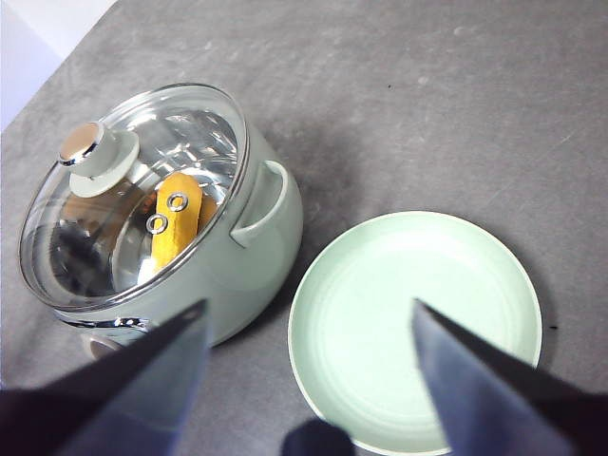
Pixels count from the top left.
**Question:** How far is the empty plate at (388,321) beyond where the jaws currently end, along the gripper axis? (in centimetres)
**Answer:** Close to 20.3 cm.

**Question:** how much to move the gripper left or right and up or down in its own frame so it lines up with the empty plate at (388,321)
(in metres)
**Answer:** Go 0.067 m to the right and 0.140 m down.

